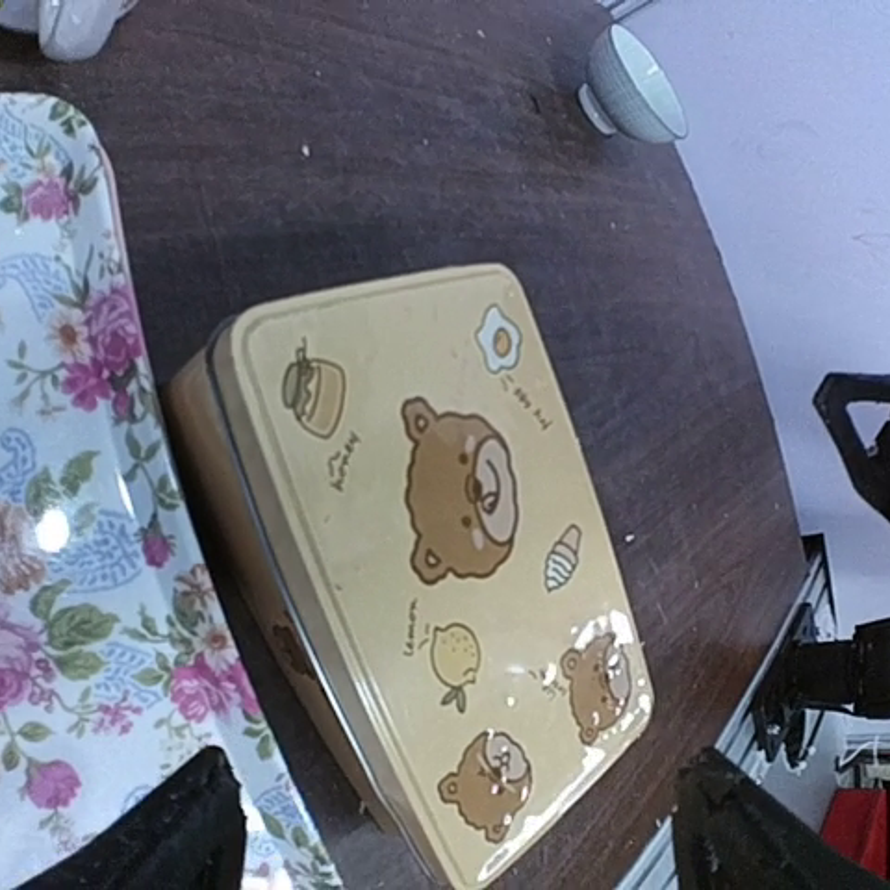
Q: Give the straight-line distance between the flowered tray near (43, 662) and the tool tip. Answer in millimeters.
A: Roughly 121 mm.
